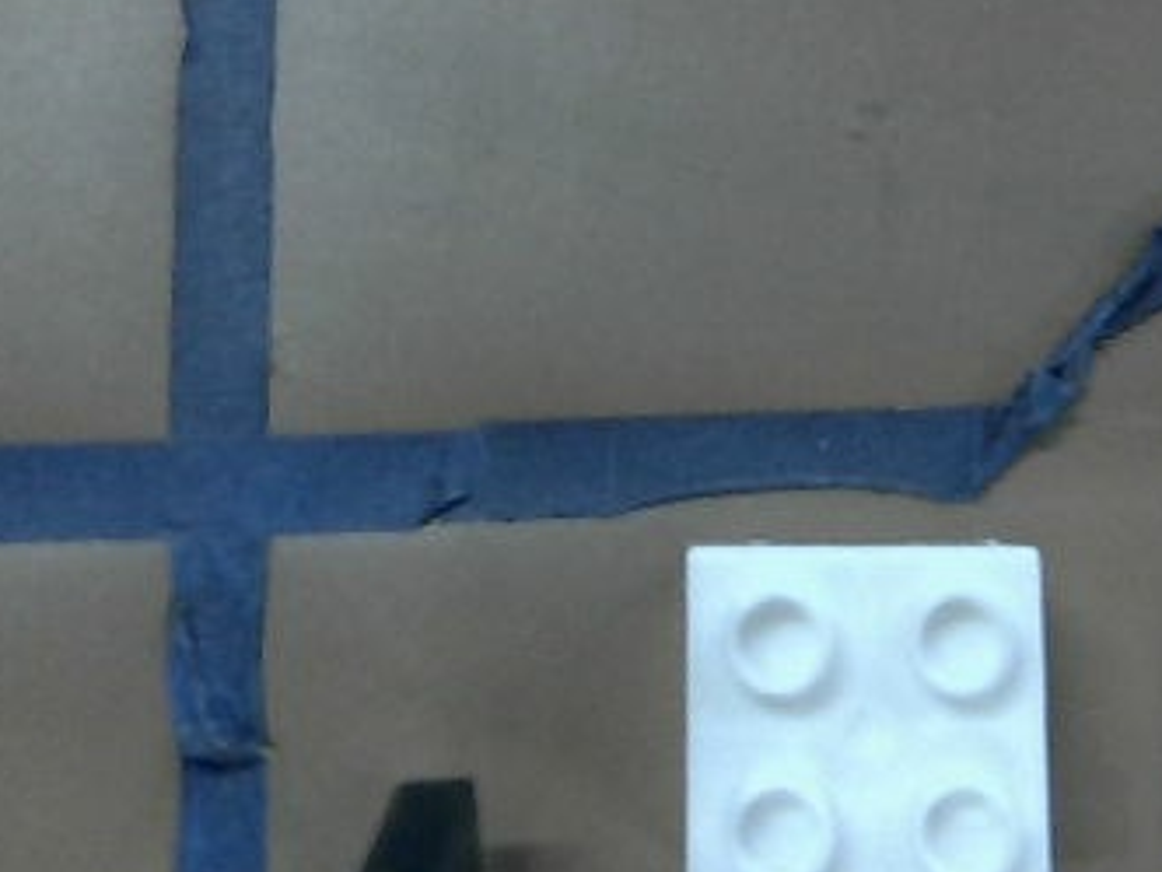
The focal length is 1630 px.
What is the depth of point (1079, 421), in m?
0.167
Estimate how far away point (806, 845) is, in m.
0.140
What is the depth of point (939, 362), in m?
0.168
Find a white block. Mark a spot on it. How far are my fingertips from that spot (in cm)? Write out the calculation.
Where the fingertips would meet: pixel (830, 852), depth: about 16.0 cm
White block: pixel (862, 677), depth: about 14.3 cm
Forward = object depth - fingertip depth = 14.3 - 16.0 = -1.7 cm
Right of the fingertips: about 0.2 cm
Down from the fingertips: about -2.2 cm
Straight-line distance = sqrt(forward^2 + right^2 + down^2) = sqrt((-1.7)^2 + 0.2^2 + (-2.2)^2) = 2.8 cm
